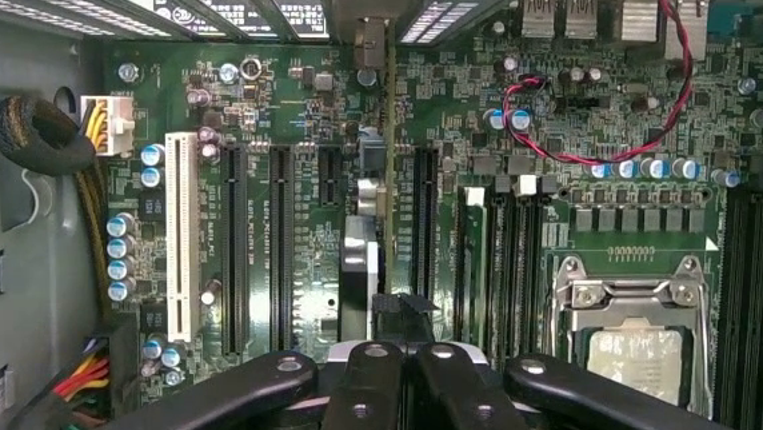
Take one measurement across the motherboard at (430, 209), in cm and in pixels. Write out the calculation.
Real size: about 27.5 cm
Edges: (110, 201), (729, 217)
Apparent size = sqrt((729 - 110)^2 + (217 - 201)^2) = 619 px
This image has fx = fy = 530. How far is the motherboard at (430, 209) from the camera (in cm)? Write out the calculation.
Distance = focal length * real size / apparent size = 530 * 27.5 / 619 = 23.5 cm
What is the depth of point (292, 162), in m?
0.223
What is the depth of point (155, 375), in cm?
22.6
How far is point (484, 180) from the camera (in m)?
0.230
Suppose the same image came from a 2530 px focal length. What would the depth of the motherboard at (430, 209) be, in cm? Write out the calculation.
Distance = focal length * real size / apparent size = 2530 * 27.5 / 619 = 112.4 cm
